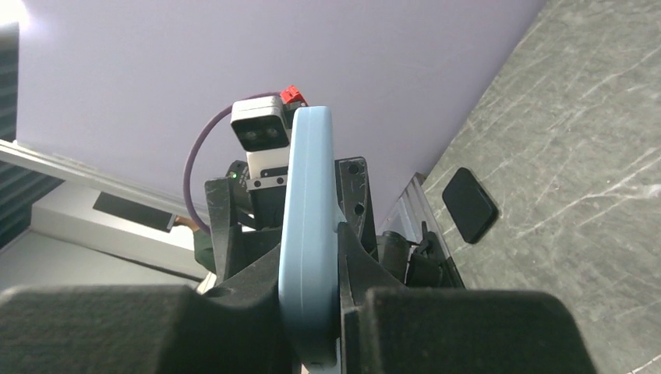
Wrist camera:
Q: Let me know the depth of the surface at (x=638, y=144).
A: roughly 358 mm
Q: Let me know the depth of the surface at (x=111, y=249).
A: roughly 3095 mm
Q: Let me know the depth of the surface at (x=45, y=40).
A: roughly 648 mm
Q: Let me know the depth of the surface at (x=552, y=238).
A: roughly 415 mm
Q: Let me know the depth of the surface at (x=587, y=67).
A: roughly 455 mm
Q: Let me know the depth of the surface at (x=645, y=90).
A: roughly 372 mm
